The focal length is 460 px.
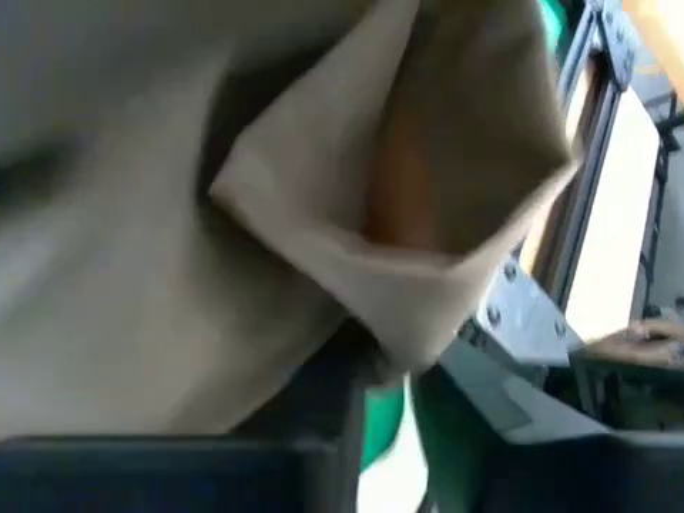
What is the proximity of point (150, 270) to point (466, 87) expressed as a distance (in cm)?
9.8

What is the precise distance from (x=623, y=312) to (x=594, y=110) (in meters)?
0.171

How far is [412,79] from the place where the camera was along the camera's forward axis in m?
0.106

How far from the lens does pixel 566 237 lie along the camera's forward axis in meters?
0.322

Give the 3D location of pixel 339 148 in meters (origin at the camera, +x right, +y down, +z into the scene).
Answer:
(0.000, -0.025, 0.108)

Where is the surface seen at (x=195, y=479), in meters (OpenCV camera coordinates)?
(-0.011, 0.017, 0.034)

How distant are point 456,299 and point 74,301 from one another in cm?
10.4

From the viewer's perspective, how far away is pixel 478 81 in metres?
0.097

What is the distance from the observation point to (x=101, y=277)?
12.9 centimetres

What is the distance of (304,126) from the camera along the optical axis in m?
0.105

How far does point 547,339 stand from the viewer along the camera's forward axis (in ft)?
0.878

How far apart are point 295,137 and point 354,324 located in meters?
0.045

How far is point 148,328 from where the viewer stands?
135 mm

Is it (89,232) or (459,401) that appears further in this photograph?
(89,232)

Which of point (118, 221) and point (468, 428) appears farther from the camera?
point (118, 221)

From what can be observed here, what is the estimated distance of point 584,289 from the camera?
0.326 metres

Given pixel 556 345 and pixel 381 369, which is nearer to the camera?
pixel 381 369

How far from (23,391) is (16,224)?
0.147ft

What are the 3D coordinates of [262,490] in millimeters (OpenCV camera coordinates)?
(-6, 18, 34)

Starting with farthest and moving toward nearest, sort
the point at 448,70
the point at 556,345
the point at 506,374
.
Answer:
the point at 556,345 → the point at 448,70 → the point at 506,374

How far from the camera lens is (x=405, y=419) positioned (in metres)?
0.217

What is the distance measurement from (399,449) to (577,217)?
8.95 inches

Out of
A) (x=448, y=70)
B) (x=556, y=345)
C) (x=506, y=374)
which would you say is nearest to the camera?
(x=506, y=374)
